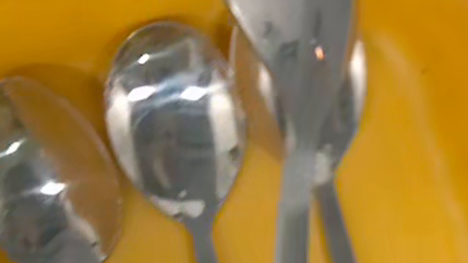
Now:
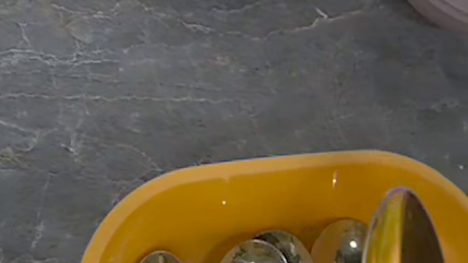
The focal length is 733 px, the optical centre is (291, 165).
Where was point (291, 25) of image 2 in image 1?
out of view
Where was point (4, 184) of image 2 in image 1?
out of view
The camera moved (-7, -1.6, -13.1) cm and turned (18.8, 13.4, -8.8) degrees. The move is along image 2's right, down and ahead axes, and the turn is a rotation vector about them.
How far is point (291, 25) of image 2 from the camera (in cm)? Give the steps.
Match in image 1: out of view, so can't triangulate
Depth by eye ≈ 39.1 cm
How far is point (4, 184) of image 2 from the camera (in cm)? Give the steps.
Match in image 1: out of view, so can't triangulate
Depth by eye ≈ 32.0 cm
